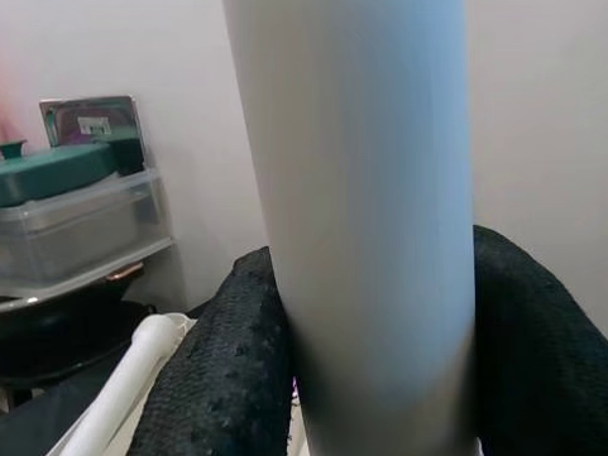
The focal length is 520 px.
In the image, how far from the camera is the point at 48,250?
784 millimetres

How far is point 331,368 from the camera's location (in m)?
0.07

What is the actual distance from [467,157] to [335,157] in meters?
0.02

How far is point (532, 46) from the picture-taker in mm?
470

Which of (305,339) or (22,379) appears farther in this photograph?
(22,379)

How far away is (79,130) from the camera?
0.88m

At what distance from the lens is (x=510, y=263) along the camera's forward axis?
0.234ft

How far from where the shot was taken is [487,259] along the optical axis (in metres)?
0.07

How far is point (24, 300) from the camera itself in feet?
2.51

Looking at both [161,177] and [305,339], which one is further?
[161,177]

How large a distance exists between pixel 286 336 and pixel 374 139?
0.03m

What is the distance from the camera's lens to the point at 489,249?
0.07 m

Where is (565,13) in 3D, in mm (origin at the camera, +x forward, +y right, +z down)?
(445, 237, -195)

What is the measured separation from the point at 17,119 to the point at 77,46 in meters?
0.23

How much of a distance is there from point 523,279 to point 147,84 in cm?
80.2

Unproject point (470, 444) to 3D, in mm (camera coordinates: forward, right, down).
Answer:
(78, 26, 33)

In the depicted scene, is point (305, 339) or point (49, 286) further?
point (49, 286)

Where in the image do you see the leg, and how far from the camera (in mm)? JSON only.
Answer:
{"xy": [358, 202], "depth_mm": 61}
